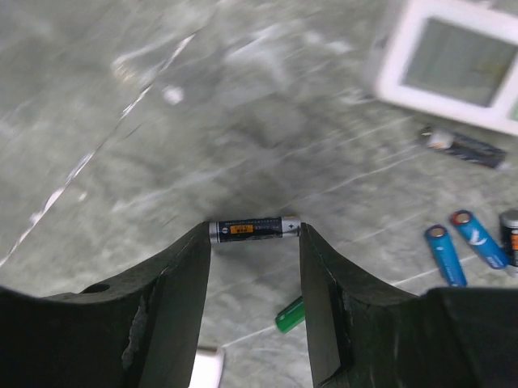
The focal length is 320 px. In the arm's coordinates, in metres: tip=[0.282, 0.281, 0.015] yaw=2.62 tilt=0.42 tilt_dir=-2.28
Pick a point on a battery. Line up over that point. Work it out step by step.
Battery: pixel (278, 226)
Going straight down, the gripper lands at: (253, 231)
Gap right in the image ≈ 0.012 m
Gap up in the image ≈ 0.003 m
Image right, in the arm's axes = (cos(yaw), sin(yaw)) = (cos(2.62), sin(2.62)) = (-0.867, 0.498)
Image up, in the arm's axes = (-sin(yaw), cos(yaw)) = (-0.498, -0.867)
Move = gap right × image right + gap up × image up = 0.012 × (-0.867, 0.498) + 0.003 × (-0.498, -0.867) = (-0.012, 0.003) m
New position = tip + move = (0.282, 0.281) + (-0.012, 0.003) = (0.270, 0.284) m
Length of the move = √((-0.012)² + 0.003²) = 0.012 m
Lined up already (within 0.02 m)? 0.012 < 0.02, so yes
